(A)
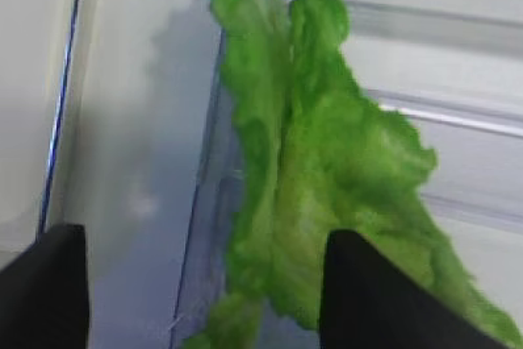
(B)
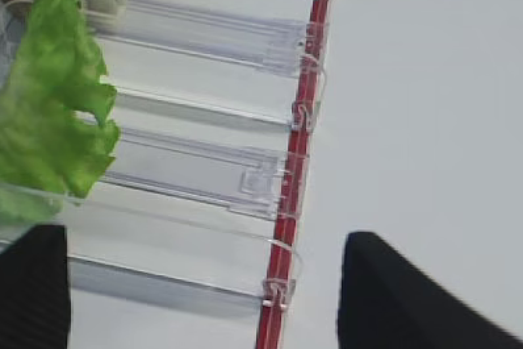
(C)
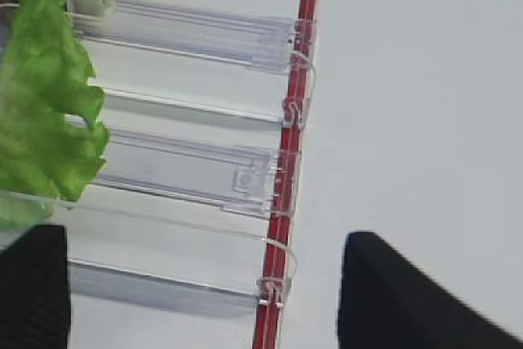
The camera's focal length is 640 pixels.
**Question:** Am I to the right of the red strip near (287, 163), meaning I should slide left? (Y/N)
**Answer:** N

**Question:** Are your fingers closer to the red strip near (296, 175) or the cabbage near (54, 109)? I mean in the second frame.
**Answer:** the cabbage

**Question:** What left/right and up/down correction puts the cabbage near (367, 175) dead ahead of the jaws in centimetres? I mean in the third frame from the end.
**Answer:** 2.8 cm to the right, then 1.8 cm up

